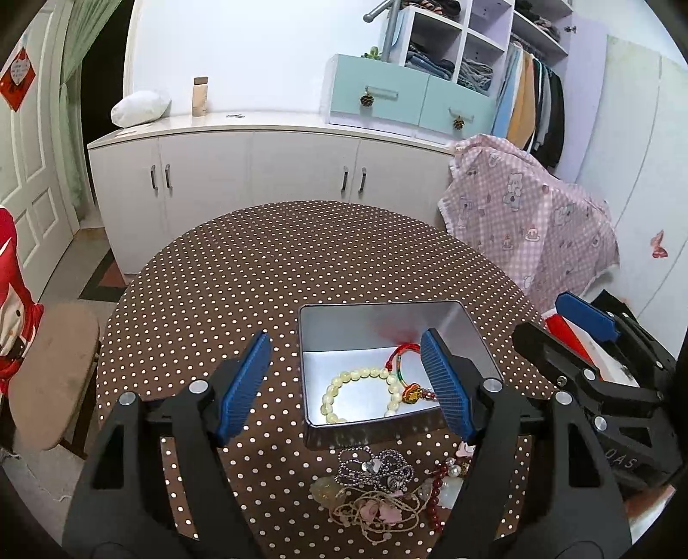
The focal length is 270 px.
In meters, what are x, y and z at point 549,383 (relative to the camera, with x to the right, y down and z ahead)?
(0.245, 0.142, 0.225)

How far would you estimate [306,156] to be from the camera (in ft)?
2.870

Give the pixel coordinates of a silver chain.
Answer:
(374, 467)

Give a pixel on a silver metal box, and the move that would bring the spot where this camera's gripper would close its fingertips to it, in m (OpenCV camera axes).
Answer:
(469, 327), offset (0.105, 0.017, 0.072)

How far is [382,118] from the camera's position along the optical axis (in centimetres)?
91.9

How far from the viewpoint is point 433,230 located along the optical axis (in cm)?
46.1

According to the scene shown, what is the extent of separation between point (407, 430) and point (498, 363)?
151 millimetres

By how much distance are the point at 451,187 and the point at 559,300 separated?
0.971m

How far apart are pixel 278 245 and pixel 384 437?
0.895 feet

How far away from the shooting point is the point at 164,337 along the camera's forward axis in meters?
0.207

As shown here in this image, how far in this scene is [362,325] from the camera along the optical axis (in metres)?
0.216

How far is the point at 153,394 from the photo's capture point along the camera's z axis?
0.160 meters

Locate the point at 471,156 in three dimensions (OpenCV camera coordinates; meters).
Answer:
(0.504, -0.436, 0.915)

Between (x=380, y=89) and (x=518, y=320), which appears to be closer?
(x=518, y=320)

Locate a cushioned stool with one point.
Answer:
[52, 370]

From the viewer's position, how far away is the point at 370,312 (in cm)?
20.7

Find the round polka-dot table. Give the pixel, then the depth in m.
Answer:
(280, 267), 0.319 m

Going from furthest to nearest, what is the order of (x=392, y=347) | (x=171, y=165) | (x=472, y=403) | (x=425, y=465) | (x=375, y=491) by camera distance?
(x=171, y=165)
(x=392, y=347)
(x=425, y=465)
(x=375, y=491)
(x=472, y=403)

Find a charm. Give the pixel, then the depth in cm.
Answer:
[406, 389], 20.0 cm

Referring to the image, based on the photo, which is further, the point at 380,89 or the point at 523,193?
the point at 380,89

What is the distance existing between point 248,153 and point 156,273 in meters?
0.694

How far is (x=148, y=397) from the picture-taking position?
0.156 m

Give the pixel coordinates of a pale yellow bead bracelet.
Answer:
(344, 381)
